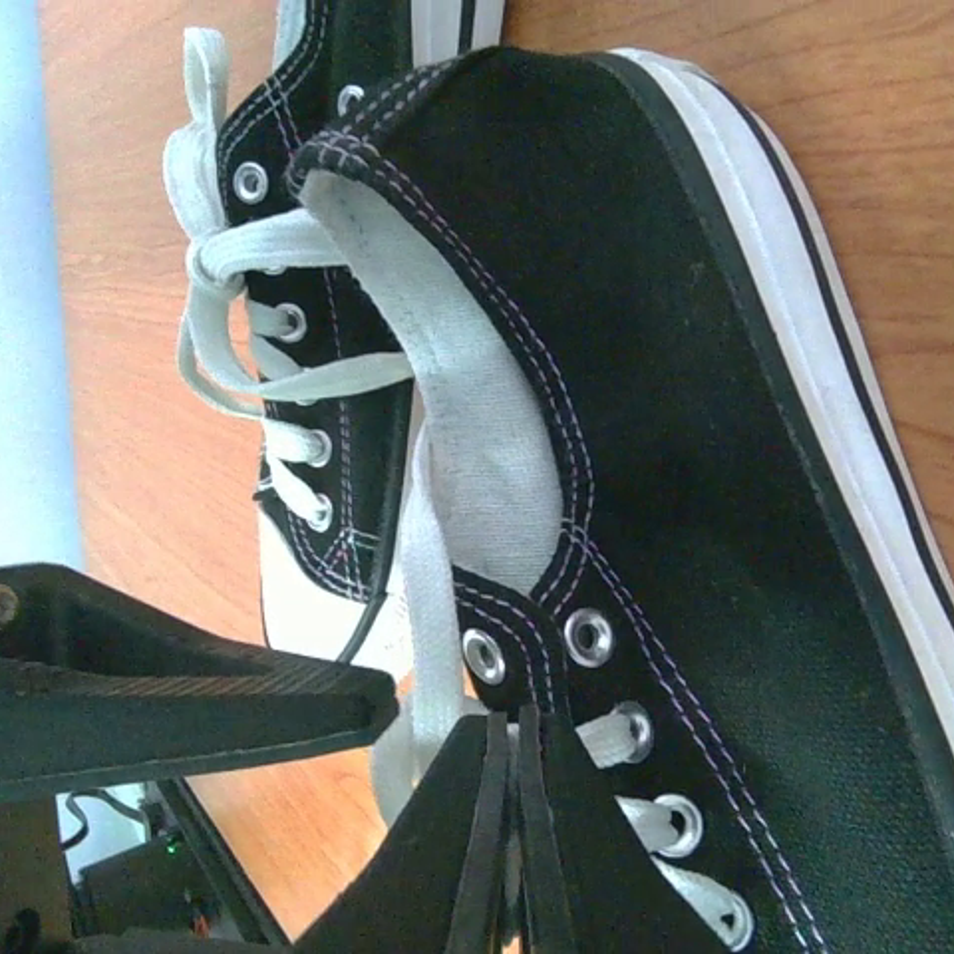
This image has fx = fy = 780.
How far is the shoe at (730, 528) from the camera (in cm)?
12.2
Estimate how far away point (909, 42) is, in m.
0.116
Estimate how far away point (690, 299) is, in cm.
11.6
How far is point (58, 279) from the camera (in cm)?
62.0
